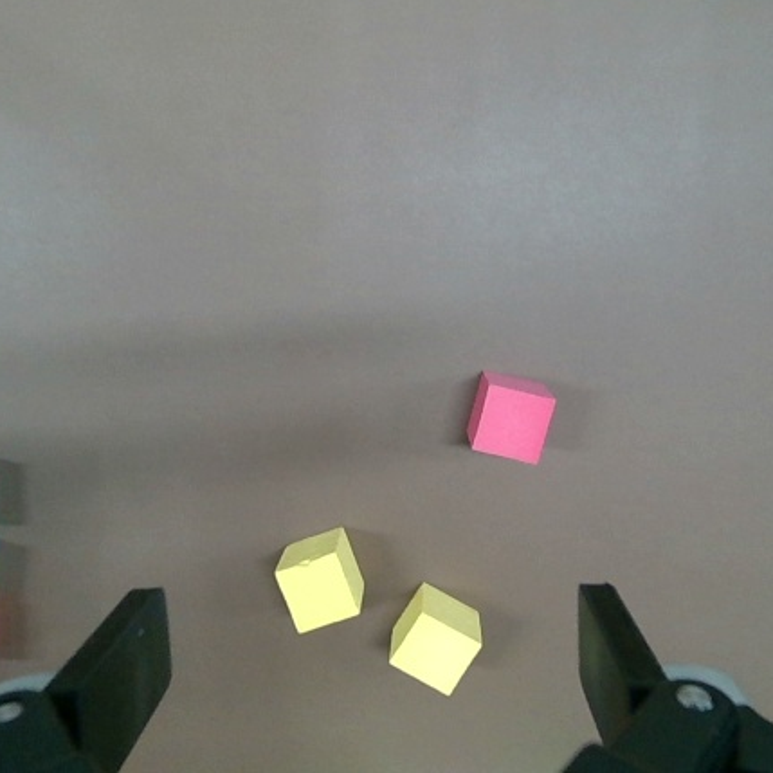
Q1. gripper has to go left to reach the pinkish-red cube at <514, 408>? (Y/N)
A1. N.

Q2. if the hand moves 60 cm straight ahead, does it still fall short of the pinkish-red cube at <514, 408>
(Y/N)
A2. N.

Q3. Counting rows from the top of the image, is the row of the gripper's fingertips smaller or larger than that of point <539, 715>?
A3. Smaller.

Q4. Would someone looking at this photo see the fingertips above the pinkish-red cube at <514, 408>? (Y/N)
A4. N.

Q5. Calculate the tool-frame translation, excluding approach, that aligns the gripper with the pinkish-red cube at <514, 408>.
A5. Right: 9.4 cm; down: 4.4 cm.

